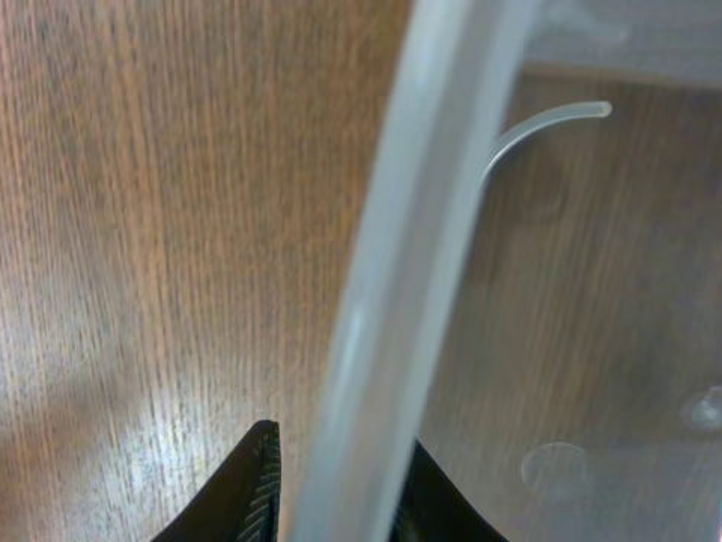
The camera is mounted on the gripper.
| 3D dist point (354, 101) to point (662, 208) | 8.0 centimeters |
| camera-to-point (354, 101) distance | 11.8 centimeters |
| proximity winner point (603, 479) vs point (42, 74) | point (42, 74) |
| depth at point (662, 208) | 12.3 centimeters |
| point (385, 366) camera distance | 14.3 centimeters |
